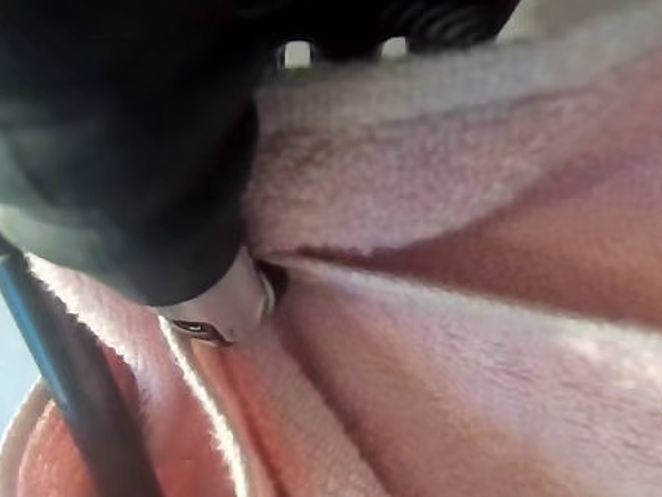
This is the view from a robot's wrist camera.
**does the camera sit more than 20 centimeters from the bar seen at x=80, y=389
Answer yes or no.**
no

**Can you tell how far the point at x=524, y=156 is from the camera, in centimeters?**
The point at x=524, y=156 sits about 11.8 centimeters away.

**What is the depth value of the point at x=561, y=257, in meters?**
Looks like 0.127 meters.

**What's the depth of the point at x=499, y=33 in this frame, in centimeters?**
10.8 centimeters.

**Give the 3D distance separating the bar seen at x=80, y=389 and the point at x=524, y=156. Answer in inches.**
approx 5.2 inches

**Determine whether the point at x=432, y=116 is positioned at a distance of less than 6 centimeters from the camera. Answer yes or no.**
no

